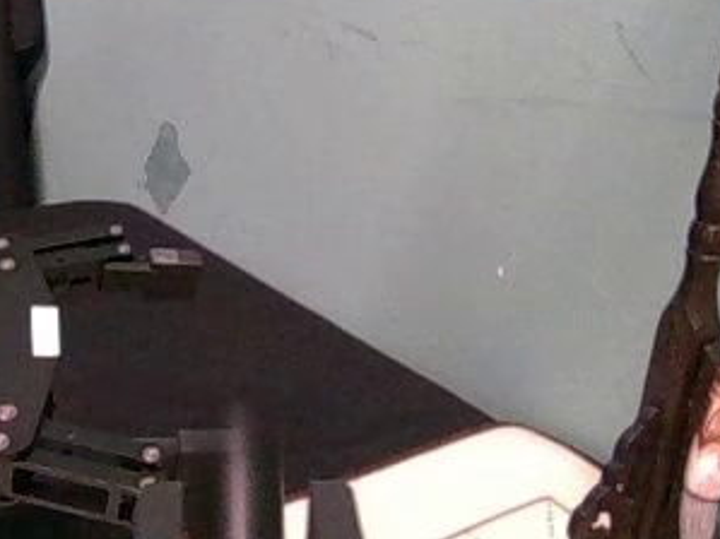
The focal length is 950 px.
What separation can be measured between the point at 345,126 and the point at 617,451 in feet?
0.971

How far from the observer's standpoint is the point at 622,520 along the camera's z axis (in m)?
0.341

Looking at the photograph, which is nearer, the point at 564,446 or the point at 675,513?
the point at 675,513

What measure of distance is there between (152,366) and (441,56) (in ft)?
0.745

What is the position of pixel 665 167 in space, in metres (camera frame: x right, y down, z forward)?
(0.132, -0.046, 0.438)

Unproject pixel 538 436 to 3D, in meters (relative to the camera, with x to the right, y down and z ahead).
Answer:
(0.087, 0.083, 0.496)

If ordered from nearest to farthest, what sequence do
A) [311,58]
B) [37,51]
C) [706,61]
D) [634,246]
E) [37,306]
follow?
1. [37,306]
2. [706,61]
3. [634,246]
4. [311,58]
5. [37,51]

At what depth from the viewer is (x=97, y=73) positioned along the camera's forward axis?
0.792 metres

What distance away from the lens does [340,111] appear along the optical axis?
57.5 centimetres

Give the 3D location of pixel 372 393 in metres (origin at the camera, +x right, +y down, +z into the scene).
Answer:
(0.005, 0.065, 0.511)

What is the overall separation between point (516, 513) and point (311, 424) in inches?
4.15

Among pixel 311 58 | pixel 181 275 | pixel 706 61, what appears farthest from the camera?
pixel 311 58

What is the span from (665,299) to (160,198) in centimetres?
43.1

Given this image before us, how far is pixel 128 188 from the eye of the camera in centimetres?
78.9

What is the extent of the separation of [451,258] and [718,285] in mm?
204

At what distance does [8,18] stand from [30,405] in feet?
2.187

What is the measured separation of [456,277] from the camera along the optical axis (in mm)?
533

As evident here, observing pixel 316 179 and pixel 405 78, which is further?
pixel 316 179

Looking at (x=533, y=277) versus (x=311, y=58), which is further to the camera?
(x=311, y=58)

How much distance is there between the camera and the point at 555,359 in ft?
1.623

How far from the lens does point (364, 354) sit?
1.783 feet

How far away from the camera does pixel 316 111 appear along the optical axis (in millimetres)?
590

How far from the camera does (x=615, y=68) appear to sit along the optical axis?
0.441m
